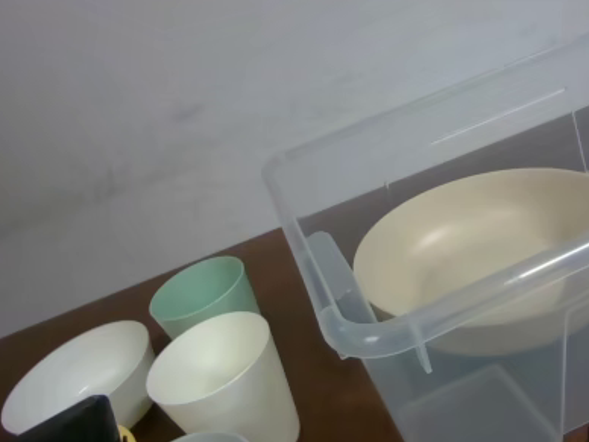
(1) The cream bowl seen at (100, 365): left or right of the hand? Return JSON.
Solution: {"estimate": "left"}
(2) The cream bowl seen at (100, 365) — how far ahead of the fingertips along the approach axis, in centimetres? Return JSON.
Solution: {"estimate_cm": 27.7}
